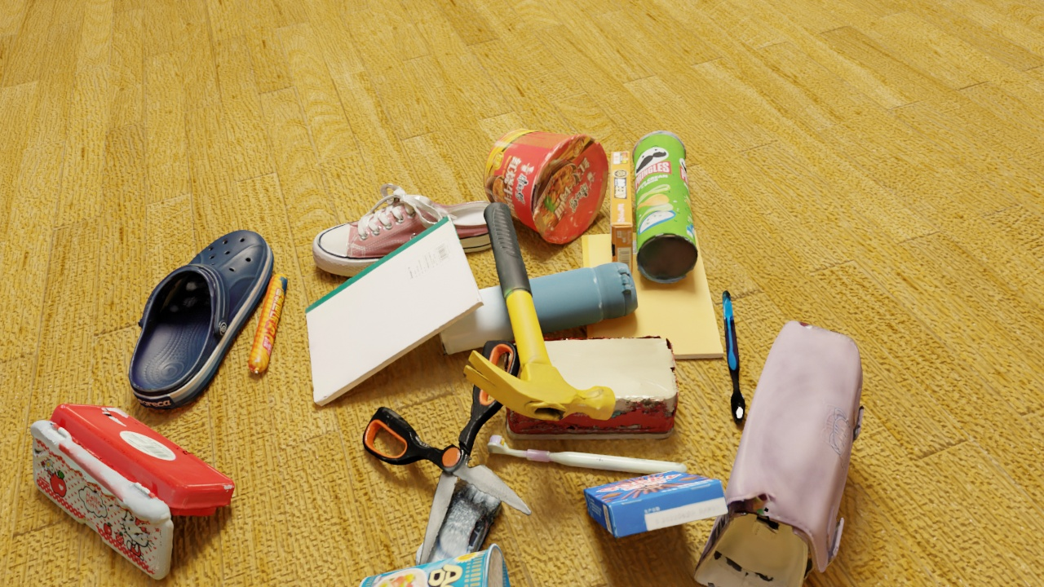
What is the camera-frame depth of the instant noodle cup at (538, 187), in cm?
94.6
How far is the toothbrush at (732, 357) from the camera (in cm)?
79.8
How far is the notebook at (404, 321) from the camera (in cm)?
82.0
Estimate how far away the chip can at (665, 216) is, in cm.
92.3
